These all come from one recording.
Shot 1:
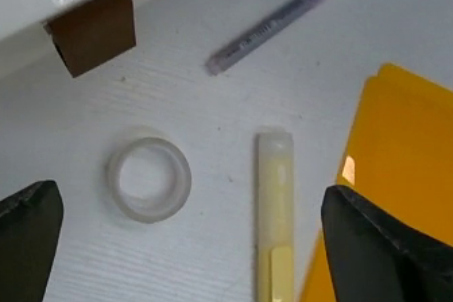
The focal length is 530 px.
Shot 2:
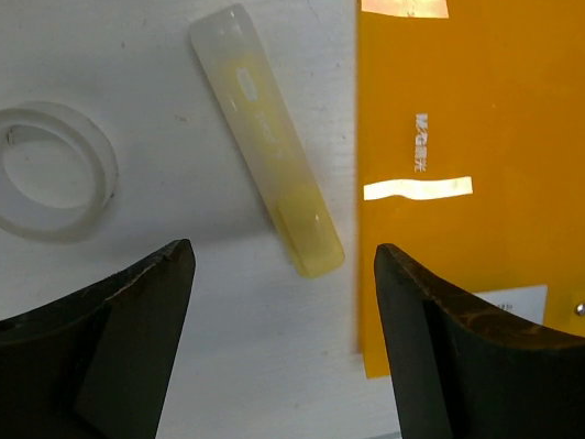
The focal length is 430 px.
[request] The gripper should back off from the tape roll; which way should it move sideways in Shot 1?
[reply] Right.
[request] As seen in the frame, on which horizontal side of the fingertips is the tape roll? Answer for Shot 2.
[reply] Left.
